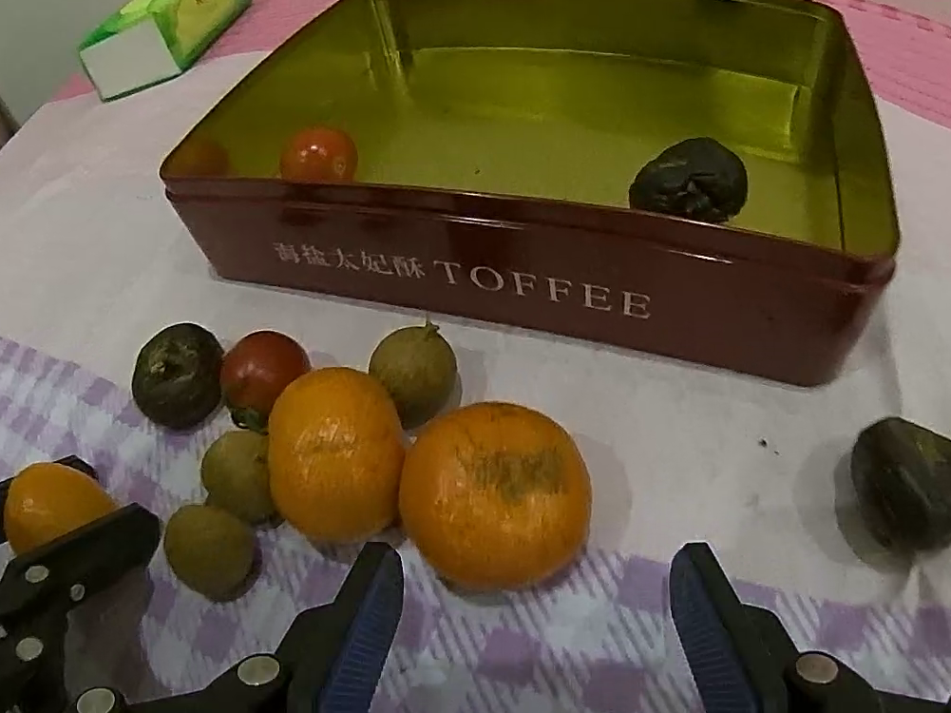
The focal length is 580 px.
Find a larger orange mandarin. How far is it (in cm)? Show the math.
Pixel: (493, 477)
Opposite edges: (400, 503), (589, 487)
Apparent span = sqrt((589 - 400)^2 + (503 - 487)^2) = 190 px
True span ≈ 4.0 cm
Depth = focal length * true span / apparent span = 580 * 4.0 / 190 = 12.2 cm
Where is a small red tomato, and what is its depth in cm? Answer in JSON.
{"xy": [319, 155], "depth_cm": 19.5}
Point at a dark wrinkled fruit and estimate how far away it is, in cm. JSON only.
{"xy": [916, 481], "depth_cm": 11.2}
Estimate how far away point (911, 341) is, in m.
0.157
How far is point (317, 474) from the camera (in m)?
0.121
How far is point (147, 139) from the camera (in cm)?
28.0
